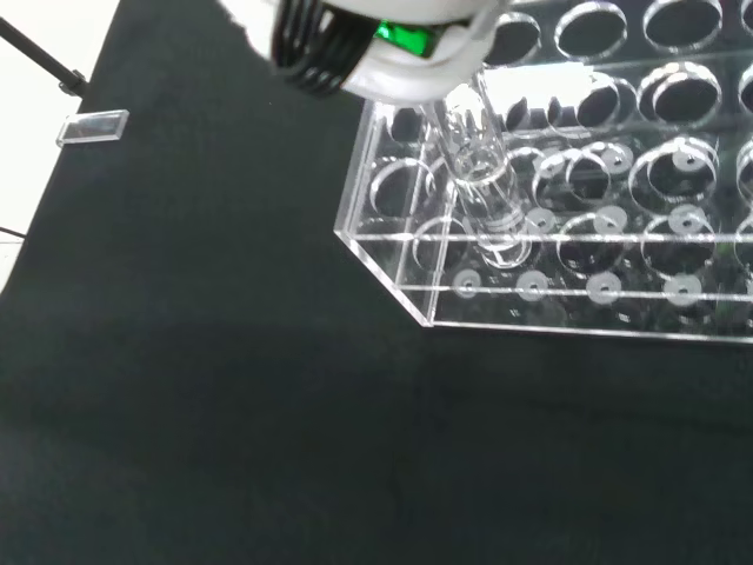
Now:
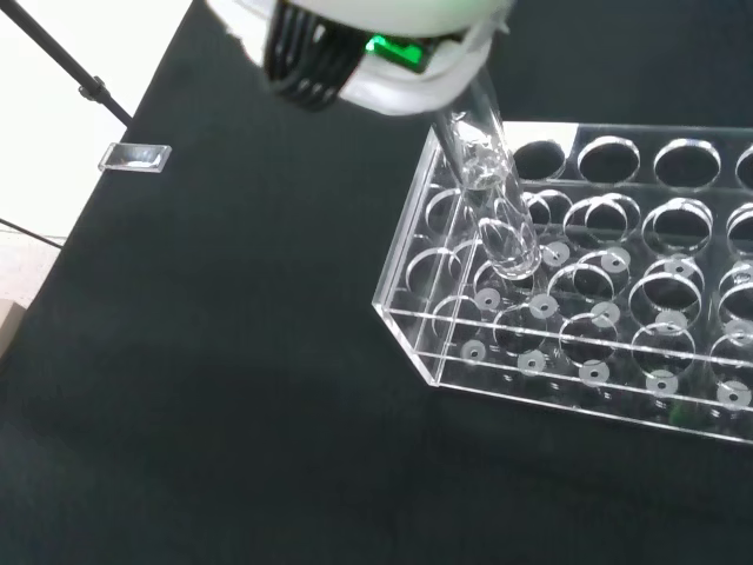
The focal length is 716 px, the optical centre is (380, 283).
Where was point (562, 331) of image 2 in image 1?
[562, 242]
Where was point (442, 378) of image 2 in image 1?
[436, 316]
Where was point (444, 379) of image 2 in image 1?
[437, 317]
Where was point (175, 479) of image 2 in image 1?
[161, 460]
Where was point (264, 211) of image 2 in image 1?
[229, 163]
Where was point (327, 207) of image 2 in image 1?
[296, 149]
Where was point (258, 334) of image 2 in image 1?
[234, 295]
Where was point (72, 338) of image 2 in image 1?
[43, 325]
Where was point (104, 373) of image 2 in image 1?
[78, 357]
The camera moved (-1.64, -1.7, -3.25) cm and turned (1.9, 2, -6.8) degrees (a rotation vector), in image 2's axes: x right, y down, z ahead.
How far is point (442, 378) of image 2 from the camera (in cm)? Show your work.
In image 1: (436, 316)
Lens distortion: small
Corrected for the turn = (436, 316) rotated by (-1.9, -2, 6.8) degrees = (405, 345)
Parallax in x = 405 − 442 = -37 px
Pixels from centre = 405 − 380 = 25 px
Depth = (focal length × move right − pixels from centre × move ahead) / parallax = (716 × (-1.64) − 25 × (-3.25)) / (-37) = (-1174.24 − (-81.25)) / (-37) = -1092.99 / (-37) = 29.5 cm
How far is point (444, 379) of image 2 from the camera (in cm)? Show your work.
In image 1: (437, 317)
Lens distortion: small
Corrected for the turn = (437, 317) rotated by (-1.9, -2, 6.8) degrees = (406, 346)
Parallax in x = 406 − 444 = -38 px
Pixels from centre = 406 − 380 = 26 px
Depth = (focal length × move right − pixels from centre × move ahead) / parallax = (716 × (-1.64) − 26 × (-3.25)) / (-38) = (-1174.24 − (-84.5)) / (-38) = -1089.74 / (-38) = 28.7 cm
